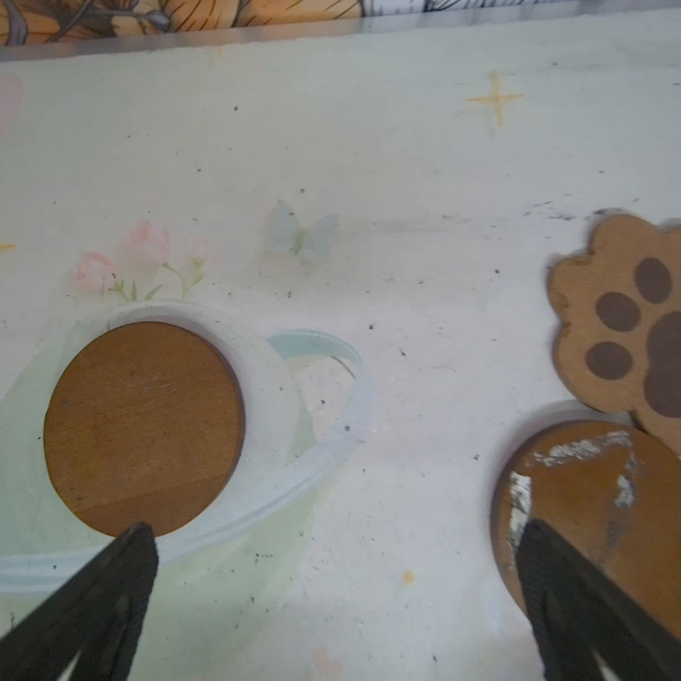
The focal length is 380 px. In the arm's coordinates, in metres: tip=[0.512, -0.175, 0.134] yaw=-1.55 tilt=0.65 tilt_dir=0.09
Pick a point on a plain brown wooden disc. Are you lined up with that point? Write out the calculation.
Plain brown wooden disc: at (144, 428)
Where the gripper would land if lowered straight down: (346, 469)
Offset right in the picture ≈ -0.110 m
Offset up in the picture ≈ 0.021 m
Picture right, in the arm's axes = (cos(yaw), sin(yaw)) = (cos(-1.55), sin(-1.55)) = (0.021, -1.000)
Picture up, in the arm's axes = (-sin(yaw), cos(yaw)) = (1.000, 0.021)
Move = offset right · picture right + offset up · picture up = -0.110 · (0.021, -1.000) + 0.021 · (1.000, 0.021) = (0.019, 0.110) m
New position = tip + move = (0.512, -0.175) + (0.019, 0.110) = (0.531, -0.065) m
Distance to move = √(0.019² + 0.110²) = 0.112 m
Lined up (within 0.02 m)? 0.112 ≥ 0.02, so no
